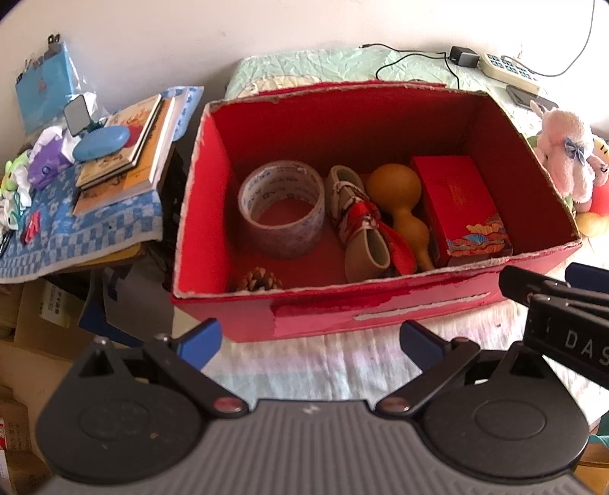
point (392, 232)/point (381, 305) farther from lens ... point (392, 232)
point (357, 356) z-depth ... 25.0 cm
depth of point (493, 133) ... 24.1 cm
